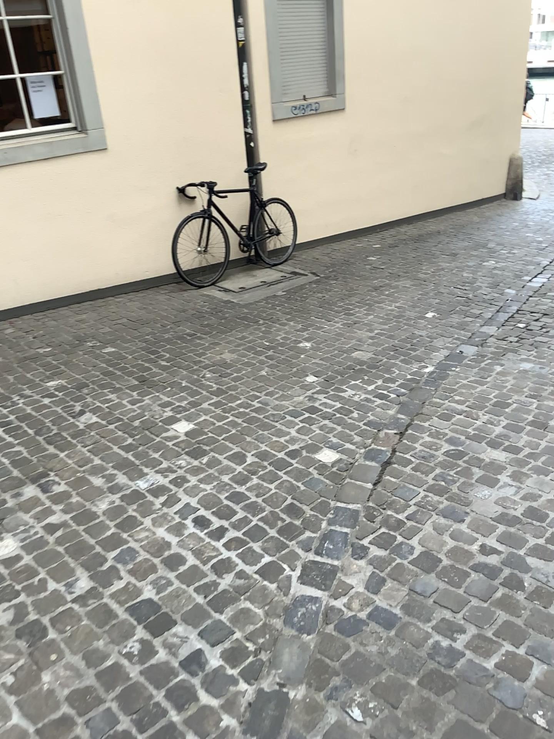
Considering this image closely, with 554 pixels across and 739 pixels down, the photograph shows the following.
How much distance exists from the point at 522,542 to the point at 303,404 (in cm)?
145

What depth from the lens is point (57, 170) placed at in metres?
4.91

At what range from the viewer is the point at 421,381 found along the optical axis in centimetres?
366

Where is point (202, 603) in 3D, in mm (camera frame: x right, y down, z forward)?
(-247, 808, 2055)

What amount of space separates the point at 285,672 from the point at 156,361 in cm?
254

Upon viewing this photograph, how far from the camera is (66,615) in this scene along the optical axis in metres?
2.02

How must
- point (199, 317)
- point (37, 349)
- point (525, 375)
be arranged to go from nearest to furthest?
point (525, 375) < point (37, 349) < point (199, 317)

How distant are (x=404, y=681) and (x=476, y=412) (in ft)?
5.85

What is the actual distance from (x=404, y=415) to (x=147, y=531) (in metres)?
1.50

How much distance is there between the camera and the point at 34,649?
1.89 meters

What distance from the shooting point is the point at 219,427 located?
3170 mm

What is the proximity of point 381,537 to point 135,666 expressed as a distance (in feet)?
3.23

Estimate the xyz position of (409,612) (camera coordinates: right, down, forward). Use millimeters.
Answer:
(429, 803, 1970)

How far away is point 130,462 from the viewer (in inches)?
114

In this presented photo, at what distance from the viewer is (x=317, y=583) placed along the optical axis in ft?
6.97

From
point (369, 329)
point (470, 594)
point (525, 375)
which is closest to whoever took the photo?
point (470, 594)

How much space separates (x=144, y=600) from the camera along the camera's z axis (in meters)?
2.07

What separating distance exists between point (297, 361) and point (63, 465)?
1.66 metres

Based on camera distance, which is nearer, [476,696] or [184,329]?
[476,696]

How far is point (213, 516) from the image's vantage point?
2.48m

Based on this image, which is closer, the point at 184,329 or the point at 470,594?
the point at 470,594

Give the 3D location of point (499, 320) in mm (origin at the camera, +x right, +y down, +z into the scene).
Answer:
(1673, -307, 4602)

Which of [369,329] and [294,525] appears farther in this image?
[369,329]
